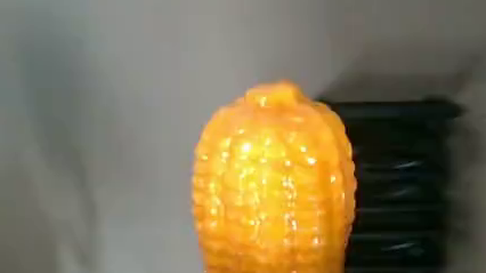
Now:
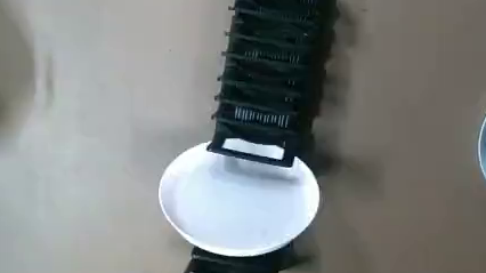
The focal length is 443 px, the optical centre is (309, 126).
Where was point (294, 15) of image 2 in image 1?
[404, 150]
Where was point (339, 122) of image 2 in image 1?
[472, 260]
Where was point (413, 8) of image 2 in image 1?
out of view
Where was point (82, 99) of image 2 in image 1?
out of view
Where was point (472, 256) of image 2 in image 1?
out of view
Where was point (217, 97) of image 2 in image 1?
out of view
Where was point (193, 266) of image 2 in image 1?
out of view
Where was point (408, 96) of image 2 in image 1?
out of view
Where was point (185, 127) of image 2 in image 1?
out of view
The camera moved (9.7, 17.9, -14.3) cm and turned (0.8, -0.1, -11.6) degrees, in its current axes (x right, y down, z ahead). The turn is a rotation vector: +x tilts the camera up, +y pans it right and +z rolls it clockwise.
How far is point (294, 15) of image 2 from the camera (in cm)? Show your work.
In image 1: (404, 150)
Lens distortion: small
With the camera's turn undone = (404, 150) rotated by (-0.8, 0.1, 11.6) degrees = (398, 175)
Disparity in y = 175 − 15 = 160 px
Pixels from centre = 175 − 126 = 49 px
Depth = (focal length × move down − pixels from centre × move ahead) ÷ disparity = (443 × 17.9 − 49 × (-14.3)) ÷ 160 = (7929.7 − (-700.7)) ÷ 160 = 8630.4 ÷ 160 = 53.9 cm
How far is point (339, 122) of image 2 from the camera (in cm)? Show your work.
In image 1: (472, 260)
Lens distortion: small
With the camera's turn undone = (472, 260) rotated by (-0.8, 0.1, 11.6) degrees = (443, 297)
Disparity in y = 297 − 122 = 175 px
Pixels from centre = 297 − 126 = 171 px
Depth = (focal length × move down − pixels from centre × move ahead) ÷ disparity = (443 × 17.9 − 171 × (-14.3)) ÷ 175 = (7929.7 − (-2445.3)) ÷ 175 = 10375 ÷ 175 = 59.3 cm
